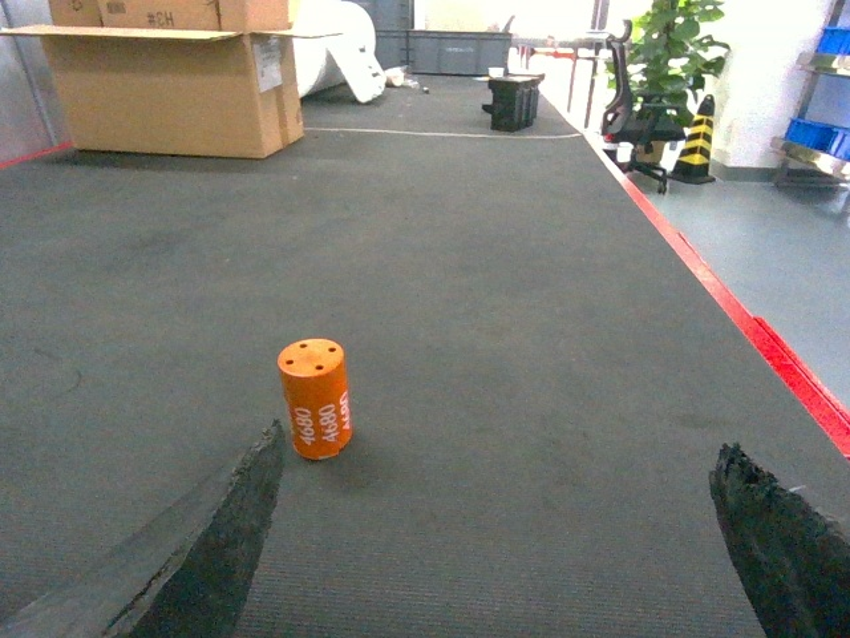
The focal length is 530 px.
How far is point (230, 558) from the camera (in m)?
0.080
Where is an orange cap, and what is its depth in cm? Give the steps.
Location: (316, 396)
Endpoints: (307, 340), (330, 457)
Size in pixels = sqrt((330 - 307)^2 + (457 - 340)^2) = 119 px
True size ≈ 8.9 cm
Depth = focal length * true size / size in pixels = 530 * 8.9 / 119 = 39.6 cm
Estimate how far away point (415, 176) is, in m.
1.093
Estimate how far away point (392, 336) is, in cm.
54.6
